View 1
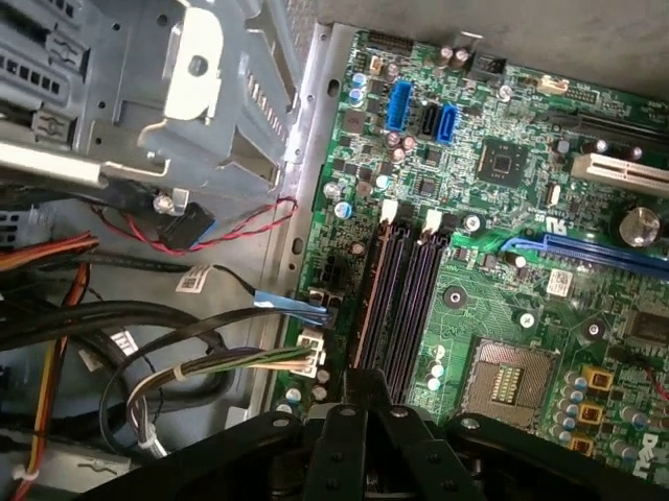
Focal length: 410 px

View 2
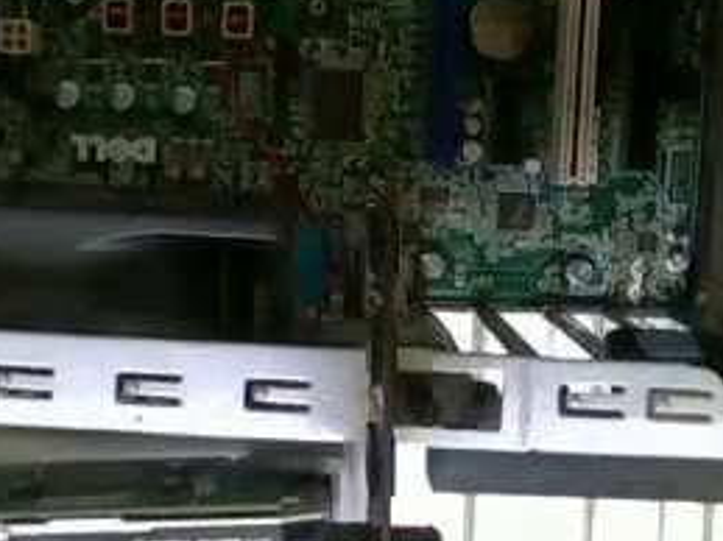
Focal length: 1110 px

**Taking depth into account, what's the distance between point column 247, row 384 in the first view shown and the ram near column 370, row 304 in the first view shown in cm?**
8.5

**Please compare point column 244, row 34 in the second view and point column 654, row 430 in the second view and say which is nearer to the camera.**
point column 654, row 430 in the second view

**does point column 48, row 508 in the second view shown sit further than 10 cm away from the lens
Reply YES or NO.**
YES.

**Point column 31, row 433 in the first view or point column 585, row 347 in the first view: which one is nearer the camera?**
point column 31, row 433 in the first view

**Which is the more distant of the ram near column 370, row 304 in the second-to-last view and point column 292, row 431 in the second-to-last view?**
ram near column 370, row 304 in the second-to-last view

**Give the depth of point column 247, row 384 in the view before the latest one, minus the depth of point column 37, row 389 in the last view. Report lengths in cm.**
3.9

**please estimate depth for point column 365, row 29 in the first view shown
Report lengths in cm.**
20.1

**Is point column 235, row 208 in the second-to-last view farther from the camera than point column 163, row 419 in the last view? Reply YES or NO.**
YES.

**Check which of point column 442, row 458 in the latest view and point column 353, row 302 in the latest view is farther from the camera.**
point column 353, row 302 in the latest view

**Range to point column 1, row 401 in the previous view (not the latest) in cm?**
21.9

